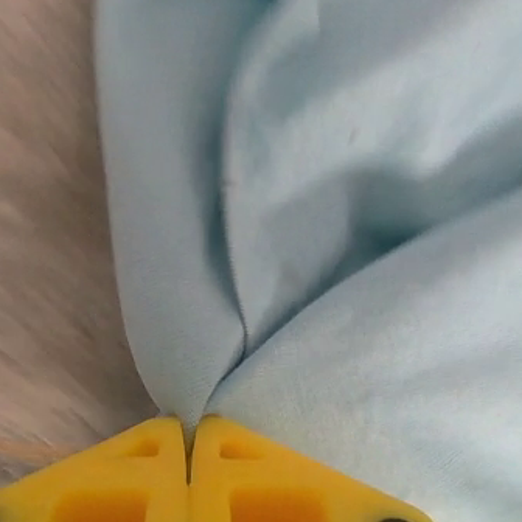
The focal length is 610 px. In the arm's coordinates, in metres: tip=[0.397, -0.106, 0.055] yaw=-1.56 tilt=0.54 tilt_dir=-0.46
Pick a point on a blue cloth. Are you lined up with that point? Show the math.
Blue cloth: at (382, 67)
Going straight down, the gripper lands at: (139, 397)
Error right in the picture ≈ 0.055 m
Error up in the picture ≈ 0.072 m
Picture right, in the arm's axes = (cos(yaw), sin(yaw)) = (cos(-1.56), sin(-1.56)) = (0.011, -1.000)
Picture up, in the arm's axes = (-sin(yaw), cos(yaw)) = (1.000, 0.011)
Move = error right * picture right + error up * picture up = 0.055 * (0.011, -1.000) + 0.072 * (1.000, 0.011) = (0.073, -0.054) m
Goal = tip + move = (0.397, -0.106) + (0.073, -0.054) = (0.470, -0.160) m
Distance to move = sqrt(0.073^2 + (-0.054)^2) = 0.091 m
Lined up (within 0.02 m)? 0.091 >= 0.02, so no
